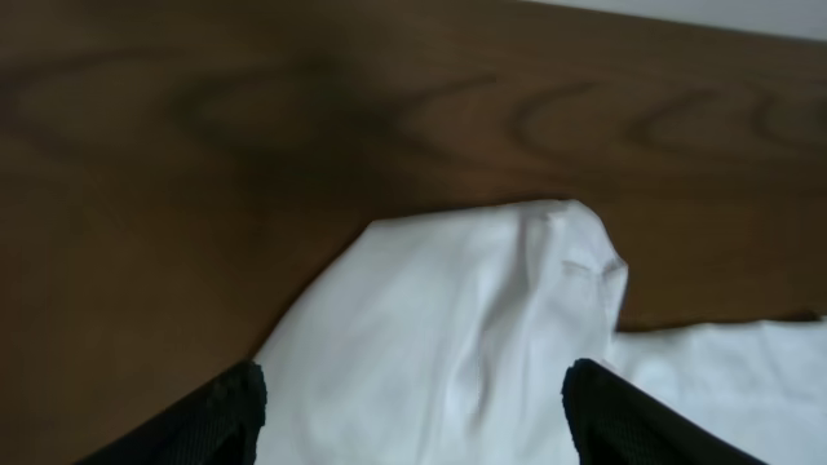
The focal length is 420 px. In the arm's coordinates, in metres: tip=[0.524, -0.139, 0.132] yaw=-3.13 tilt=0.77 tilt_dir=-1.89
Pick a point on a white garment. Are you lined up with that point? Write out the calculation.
White garment: pixel (418, 354)
Where the gripper would land if lowered straight down: (335, 362)
Gap right in the image ≈ 0.045 m
Gap up in the image ≈ 0.004 m
Image right, in the arm's axes = (cos(yaw), sin(yaw)) = (cos(-3.13), sin(-3.13)) = (-1.000, -0.012)
Image up, in the arm's axes = (-sin(yaw), cos(yaw)) = (0.012, -1.000)
Move = gap right × image right + gap up × image up = 0.045 × (-1.000, -0.012) + 0.004 × (0.012, -1.000) = (-0.045, -0.005) m
Goal = tip + move = (0.524, -0.139) + (-0.045, -0.005) = (0.479, -0.144) m
Distance to move = √((-0.045)² + (-0.005)²) = 0.045 m
Lined up (within 0.02 m)? 0.045 ≥ 0.02, so no
